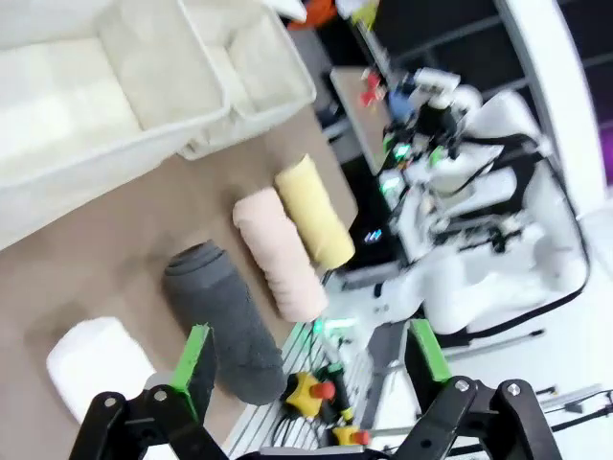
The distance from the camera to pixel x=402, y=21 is 334 centimeters.
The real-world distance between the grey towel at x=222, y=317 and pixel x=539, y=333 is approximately 105 centimeters.
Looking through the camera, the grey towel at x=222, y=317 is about 35 centimeters away.
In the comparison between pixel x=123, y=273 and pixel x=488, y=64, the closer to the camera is pixel x=123, y=273.
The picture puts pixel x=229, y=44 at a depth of 61 centimeters.
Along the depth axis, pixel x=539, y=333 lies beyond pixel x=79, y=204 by 63 centimeters.
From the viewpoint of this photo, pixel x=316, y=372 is 84 centimeters away.
